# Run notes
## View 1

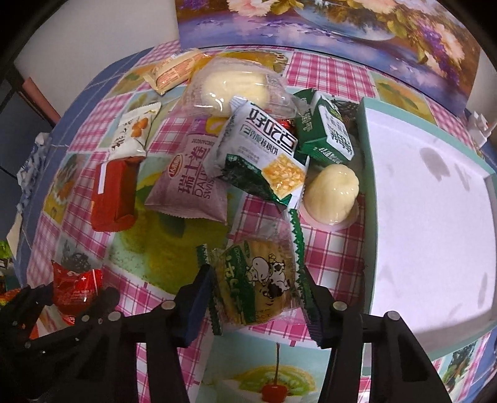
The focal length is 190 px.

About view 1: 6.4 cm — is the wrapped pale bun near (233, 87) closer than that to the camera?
No.
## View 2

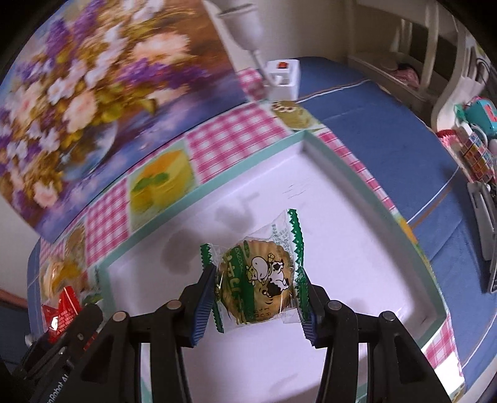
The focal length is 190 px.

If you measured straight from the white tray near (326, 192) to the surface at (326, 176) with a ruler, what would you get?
1.9 cm.
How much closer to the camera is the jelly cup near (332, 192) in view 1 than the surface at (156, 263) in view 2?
8.2 cm.
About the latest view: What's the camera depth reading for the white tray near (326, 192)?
17.5 cm.
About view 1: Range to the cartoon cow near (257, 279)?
9.4 cm.
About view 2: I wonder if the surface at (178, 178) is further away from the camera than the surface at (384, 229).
Yes.
